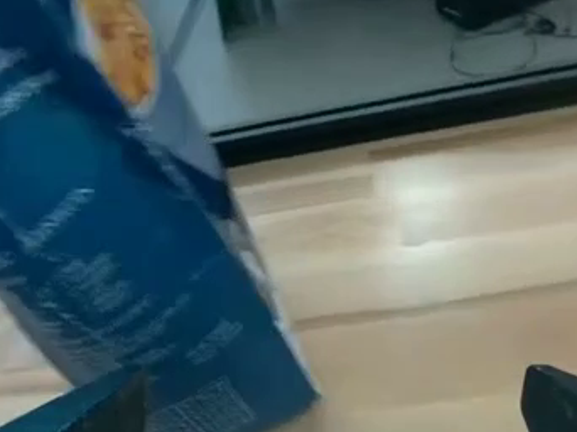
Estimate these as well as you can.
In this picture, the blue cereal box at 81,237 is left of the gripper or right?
Left
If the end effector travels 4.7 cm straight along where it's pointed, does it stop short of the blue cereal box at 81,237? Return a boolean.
False
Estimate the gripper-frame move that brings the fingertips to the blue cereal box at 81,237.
Left 5.7 cm / up 2.5 cm / forward 2.4 cm
